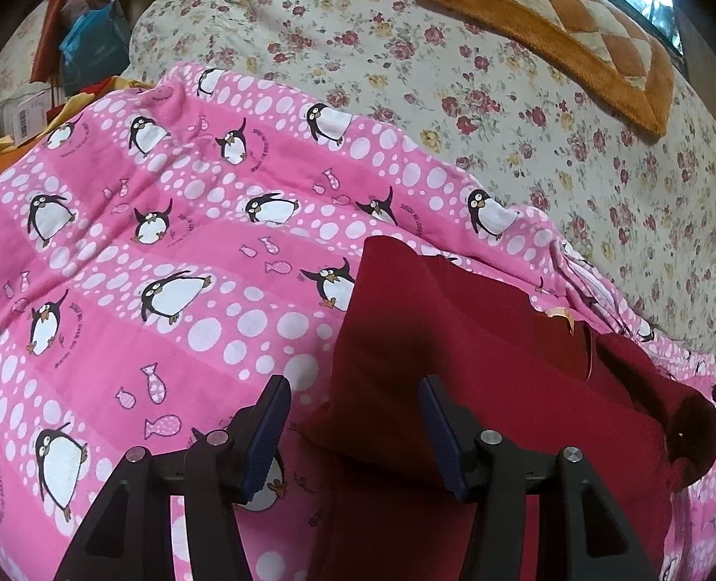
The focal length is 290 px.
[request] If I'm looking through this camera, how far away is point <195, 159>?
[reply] Depth: 25.8 centimetres.
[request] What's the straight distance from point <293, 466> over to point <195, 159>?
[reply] approx 30.4 centimetres
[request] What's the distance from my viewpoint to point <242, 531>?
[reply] I'd estimate 8.7 centimetres.
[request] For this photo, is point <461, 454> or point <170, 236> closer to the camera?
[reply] Point <461, 454> is closer to the camera.
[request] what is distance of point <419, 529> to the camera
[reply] Somewhere near 10.2 centimetres.
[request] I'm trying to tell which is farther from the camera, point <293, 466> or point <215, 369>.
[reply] Point <215, 369> sits farther back.
